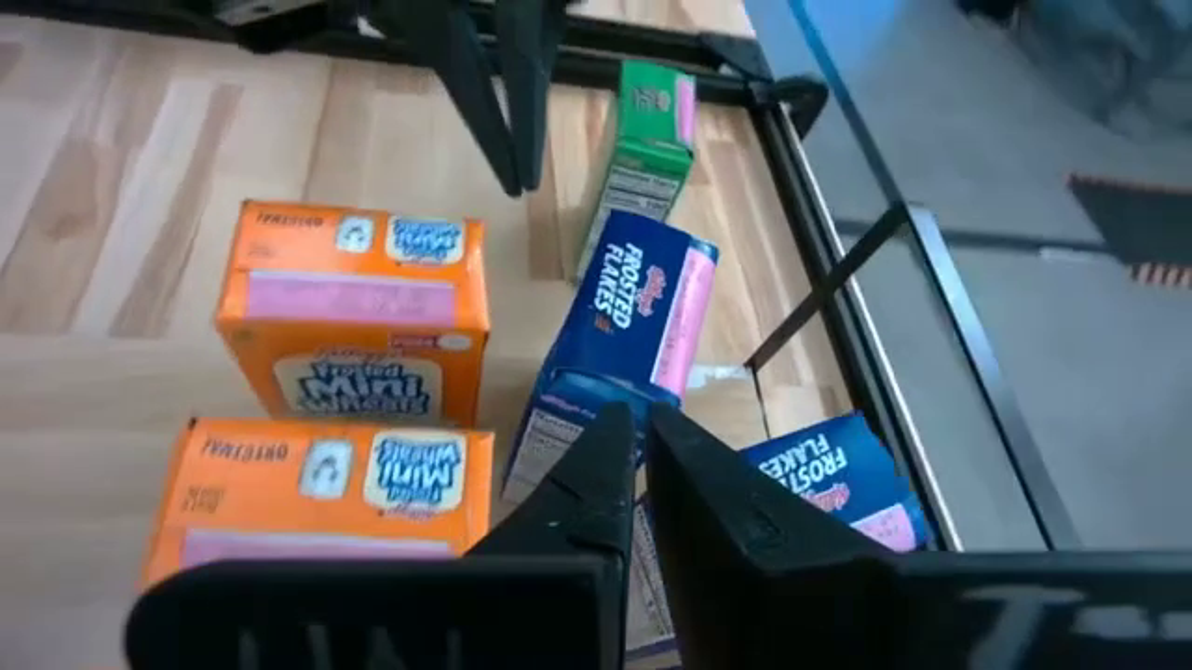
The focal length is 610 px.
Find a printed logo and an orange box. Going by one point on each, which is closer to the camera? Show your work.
Printed logo: at (416, 458), depth ≈ 14.5 cm
Orange box: at (354, 304), depth ≈ 16.6 cm
Comparison: 14.5 < 16.6
Closer to the camera: printed logo
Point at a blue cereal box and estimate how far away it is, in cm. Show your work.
Location: (623, 352)
Edges: (551, 346), (679, 403)
Size in pixels = √((679 − 551)² + (403 − 346)²) = 140 px
Physical size ≈ 4.2 cm
Distance from the camera = focal length × physical size ÷ size in pixels = 610 × 4.2 ÷ 140 = 18.3 cm
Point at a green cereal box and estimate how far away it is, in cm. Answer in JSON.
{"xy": [647, 142], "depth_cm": 30.2}
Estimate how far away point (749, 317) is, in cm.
41.5
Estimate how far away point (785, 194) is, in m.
0.48
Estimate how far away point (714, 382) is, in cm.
32.7
